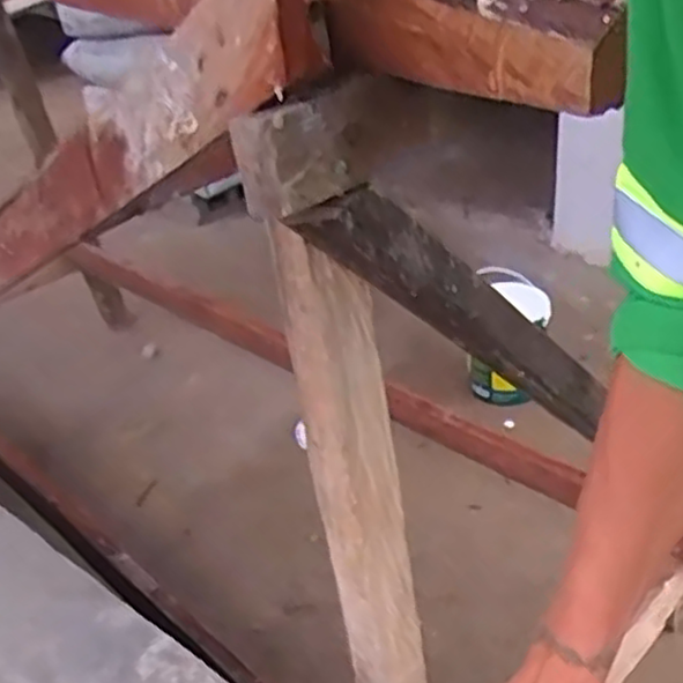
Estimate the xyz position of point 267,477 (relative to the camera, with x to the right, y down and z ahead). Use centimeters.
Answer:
(-14.4, 27.3, 159.8)

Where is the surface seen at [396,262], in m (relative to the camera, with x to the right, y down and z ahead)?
(0.036, -0.048, 0.522)

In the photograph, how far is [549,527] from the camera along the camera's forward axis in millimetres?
1370

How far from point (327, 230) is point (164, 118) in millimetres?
126

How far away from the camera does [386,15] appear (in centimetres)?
46.2

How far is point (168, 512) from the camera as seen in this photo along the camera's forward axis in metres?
1.49

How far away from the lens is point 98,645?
689 millimetres

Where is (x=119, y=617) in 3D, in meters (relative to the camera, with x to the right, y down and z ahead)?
(-0.199, 0.250, 0.722)

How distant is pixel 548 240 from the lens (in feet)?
7.29

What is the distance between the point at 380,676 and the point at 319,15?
1.649 ft

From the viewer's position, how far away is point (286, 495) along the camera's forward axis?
1552 mm

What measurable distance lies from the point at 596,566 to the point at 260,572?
1.04 metres

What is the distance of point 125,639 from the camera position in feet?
2.29

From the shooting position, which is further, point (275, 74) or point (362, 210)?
point (362, 210)

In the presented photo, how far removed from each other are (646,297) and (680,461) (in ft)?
0.29

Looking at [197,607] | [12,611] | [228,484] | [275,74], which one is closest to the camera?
[275,74]

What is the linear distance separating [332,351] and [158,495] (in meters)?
1.09

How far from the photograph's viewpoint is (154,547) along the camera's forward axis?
1.40m

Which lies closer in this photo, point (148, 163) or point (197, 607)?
point (148, 163)

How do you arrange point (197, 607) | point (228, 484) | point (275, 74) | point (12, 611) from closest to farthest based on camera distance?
point (275, 74), point (12, 611), point (197, 607), point (228, 484)

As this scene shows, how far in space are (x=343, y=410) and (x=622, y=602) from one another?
0.23m

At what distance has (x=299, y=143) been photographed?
44.9 centimetres

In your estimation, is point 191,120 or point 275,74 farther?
point 191,120
